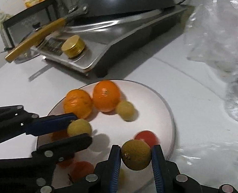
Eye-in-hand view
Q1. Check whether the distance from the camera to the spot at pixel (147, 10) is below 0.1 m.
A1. No.

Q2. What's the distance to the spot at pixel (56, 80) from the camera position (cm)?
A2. 33.9

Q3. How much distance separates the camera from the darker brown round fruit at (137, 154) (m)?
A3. 0.106

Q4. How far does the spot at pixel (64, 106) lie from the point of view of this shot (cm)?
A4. 20.3

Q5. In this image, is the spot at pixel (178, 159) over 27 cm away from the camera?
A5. No.

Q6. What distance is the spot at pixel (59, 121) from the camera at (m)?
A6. 0.152

